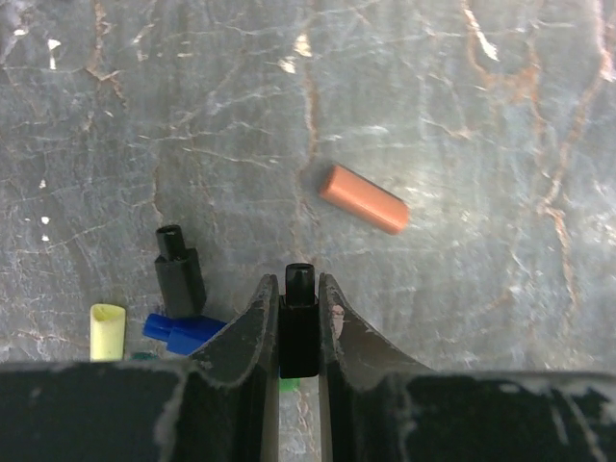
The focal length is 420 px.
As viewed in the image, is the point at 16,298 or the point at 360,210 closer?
the point at 360,210

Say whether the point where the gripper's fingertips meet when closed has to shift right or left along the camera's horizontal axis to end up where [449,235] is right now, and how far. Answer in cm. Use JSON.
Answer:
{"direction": "right", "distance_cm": 5.5}

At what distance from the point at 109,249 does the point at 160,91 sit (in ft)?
0.203

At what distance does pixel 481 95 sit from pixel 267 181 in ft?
0.255

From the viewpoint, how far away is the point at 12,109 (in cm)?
13.7

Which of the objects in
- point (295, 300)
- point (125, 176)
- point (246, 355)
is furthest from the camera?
point (125, 176)

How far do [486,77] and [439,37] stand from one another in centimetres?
2.1

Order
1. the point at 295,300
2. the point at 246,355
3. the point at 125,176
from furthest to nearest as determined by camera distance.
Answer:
the point at 125,176 > the point at 295,300 > the point at 246,355

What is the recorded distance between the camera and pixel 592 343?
174 millimetres

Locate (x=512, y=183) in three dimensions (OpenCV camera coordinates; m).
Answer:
(0.073, -0.017, 0.149)

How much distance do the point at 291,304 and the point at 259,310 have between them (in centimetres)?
1.9

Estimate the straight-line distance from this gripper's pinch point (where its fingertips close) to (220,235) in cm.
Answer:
3.5

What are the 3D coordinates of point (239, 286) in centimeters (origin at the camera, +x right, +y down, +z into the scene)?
(-2.7, 2.1, 16.2)

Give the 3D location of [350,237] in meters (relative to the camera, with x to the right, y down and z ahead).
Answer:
(0.016, 0.002, 0.155)

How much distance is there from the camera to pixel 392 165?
14.6 cm

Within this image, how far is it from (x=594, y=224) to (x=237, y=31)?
0.476 ft

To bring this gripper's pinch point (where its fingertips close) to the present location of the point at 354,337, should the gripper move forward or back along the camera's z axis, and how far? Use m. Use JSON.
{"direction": "back", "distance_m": 0.059}

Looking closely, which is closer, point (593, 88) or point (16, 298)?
point (593, 88)

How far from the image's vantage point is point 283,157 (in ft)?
0.473

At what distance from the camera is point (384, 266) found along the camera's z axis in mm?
160

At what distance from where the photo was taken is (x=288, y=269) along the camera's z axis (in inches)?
4.93

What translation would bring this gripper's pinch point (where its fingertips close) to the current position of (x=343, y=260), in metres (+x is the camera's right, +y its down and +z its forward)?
(0.016, -0.008, 0.009)

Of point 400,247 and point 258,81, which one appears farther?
point 400,247

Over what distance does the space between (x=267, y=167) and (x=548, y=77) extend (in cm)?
9.8

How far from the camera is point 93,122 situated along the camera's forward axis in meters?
0.139

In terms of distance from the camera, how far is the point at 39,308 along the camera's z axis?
0.164m

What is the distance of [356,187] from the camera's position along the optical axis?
0.140 m
